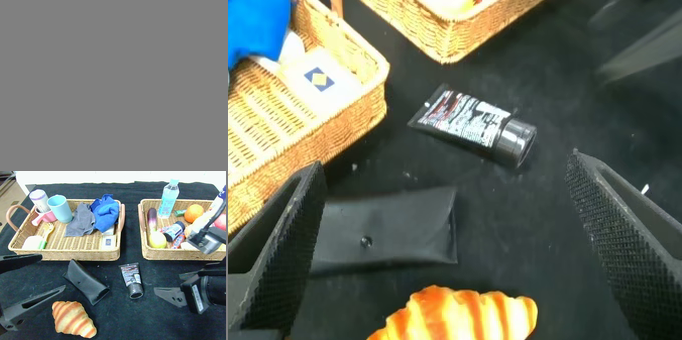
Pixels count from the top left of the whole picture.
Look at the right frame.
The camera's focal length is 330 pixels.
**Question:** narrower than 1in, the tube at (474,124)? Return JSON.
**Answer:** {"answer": false}

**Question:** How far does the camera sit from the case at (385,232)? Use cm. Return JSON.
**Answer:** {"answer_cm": 28.2}

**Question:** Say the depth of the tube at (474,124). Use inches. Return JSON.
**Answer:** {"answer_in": 13.4}

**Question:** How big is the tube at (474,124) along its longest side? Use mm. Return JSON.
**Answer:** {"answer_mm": 130}

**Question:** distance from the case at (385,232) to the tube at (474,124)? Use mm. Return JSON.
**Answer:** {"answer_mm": 146}

